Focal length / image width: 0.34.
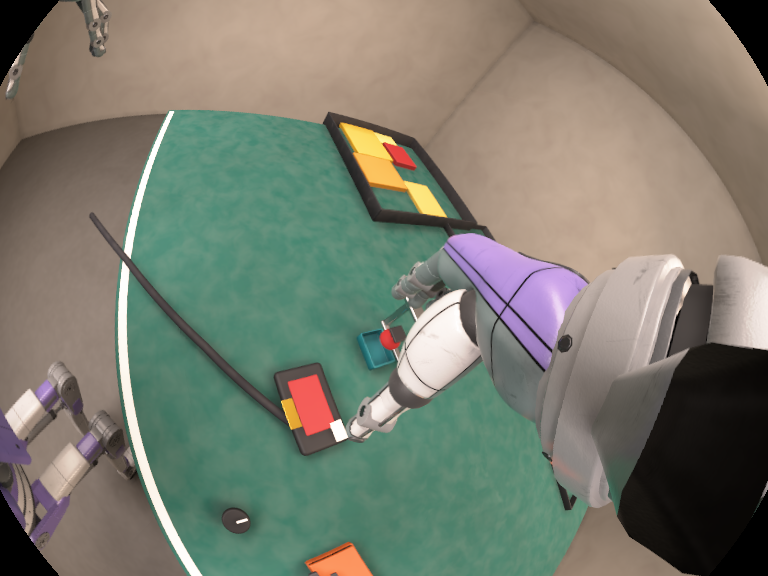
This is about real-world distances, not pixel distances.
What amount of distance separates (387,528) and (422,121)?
11.964ft

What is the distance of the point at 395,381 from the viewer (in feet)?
0.358

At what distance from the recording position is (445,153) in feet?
10.064

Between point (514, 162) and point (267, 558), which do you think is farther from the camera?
point (514, 162)

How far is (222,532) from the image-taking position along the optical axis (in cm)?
21.5

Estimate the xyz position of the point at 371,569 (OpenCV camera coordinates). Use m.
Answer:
(-0.023, 0.508, 0.274)

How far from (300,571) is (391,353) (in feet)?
1.537

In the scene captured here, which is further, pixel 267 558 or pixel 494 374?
pixel 267 558

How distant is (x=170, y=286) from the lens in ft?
1.213

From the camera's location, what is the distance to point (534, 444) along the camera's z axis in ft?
2.069

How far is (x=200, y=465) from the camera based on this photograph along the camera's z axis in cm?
26.2

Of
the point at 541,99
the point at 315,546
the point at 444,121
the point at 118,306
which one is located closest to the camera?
the point at 315,546

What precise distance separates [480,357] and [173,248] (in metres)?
0.565

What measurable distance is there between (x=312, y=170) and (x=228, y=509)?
85.5cm

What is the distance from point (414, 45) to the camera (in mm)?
1833

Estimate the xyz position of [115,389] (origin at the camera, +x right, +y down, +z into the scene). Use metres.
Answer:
(-1.133, 0.428, 0.620)

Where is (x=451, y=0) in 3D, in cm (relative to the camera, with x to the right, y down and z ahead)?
(65.7, -279.8, 135.9)

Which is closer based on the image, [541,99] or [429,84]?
[541,99]

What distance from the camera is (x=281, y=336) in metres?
0.449

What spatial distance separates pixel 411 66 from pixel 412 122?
0.812 m

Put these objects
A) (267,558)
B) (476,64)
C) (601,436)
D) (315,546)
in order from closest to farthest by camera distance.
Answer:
(601,436) < (267,558) < (315,546) < (476,64)

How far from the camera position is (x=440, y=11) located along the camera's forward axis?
147.9 cm

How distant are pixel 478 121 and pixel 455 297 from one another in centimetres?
341.2
